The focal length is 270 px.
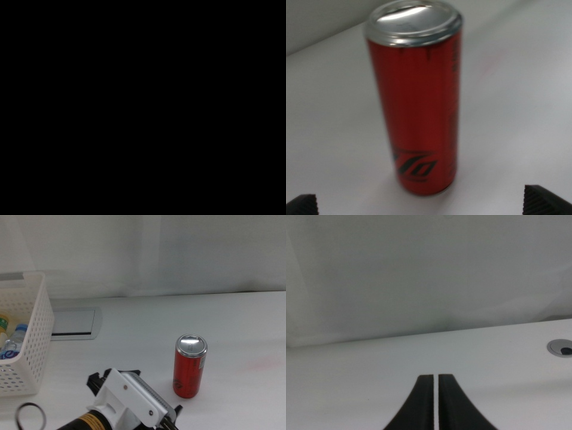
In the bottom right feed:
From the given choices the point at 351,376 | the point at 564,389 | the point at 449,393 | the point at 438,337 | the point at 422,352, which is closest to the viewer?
the point at 449,393

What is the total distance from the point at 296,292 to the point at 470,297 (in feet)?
1.228

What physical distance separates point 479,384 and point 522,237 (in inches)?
12.16

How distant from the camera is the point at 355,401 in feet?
1.490

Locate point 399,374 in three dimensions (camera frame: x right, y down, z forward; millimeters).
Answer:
(-54, 97, 500)

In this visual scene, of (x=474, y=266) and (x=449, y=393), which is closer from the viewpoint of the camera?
(x=449, y=393)

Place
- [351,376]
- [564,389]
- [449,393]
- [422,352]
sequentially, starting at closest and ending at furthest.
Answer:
[449,393] → [564,389] → [351,376] → [422,352]

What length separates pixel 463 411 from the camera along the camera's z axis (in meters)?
0.085

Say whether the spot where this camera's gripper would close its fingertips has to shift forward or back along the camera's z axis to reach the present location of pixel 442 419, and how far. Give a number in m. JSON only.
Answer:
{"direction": "back", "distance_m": 0.019}

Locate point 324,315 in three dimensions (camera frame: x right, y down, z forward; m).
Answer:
(-0.233, -0.015, 0.597)

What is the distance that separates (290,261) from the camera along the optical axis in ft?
1.747

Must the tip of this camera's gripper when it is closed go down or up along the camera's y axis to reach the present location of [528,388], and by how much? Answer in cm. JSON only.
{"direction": "down", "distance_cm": 7.1}

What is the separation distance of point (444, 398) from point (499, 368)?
408 mm

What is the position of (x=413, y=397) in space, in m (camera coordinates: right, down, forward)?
(-0.005, 0.026, 0.094)

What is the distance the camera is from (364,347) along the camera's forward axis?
1.952 ft

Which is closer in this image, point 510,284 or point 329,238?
point 329,238

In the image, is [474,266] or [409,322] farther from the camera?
[409,322]

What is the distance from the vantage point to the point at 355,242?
0.525 meters

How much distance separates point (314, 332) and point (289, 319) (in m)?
0.059

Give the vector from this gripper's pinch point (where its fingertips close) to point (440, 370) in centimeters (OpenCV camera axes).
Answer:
(1.6, 5.5, 37.8)

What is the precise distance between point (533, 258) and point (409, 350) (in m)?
0.324

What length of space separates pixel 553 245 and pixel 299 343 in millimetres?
600

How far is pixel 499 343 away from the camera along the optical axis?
54.7 cm

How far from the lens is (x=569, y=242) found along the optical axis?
565 millimetres

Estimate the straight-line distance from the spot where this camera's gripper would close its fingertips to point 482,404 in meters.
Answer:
0.316

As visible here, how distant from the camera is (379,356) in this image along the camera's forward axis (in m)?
0.557

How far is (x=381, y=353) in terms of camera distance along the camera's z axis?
0.567 metres
